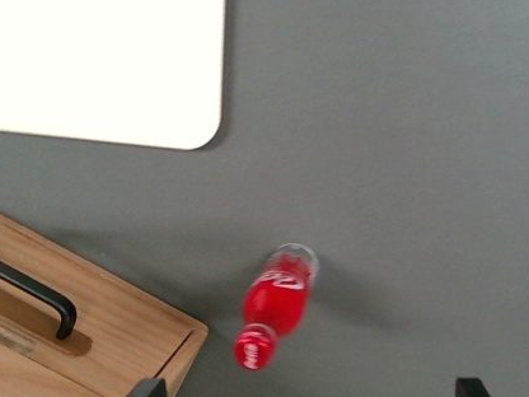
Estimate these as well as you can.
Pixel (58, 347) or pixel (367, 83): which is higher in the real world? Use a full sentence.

The one that's higher is pixel (58, 347).

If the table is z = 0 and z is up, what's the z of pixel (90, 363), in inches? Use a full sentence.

Pixel (90, 363) is 5.9 inches above the table.

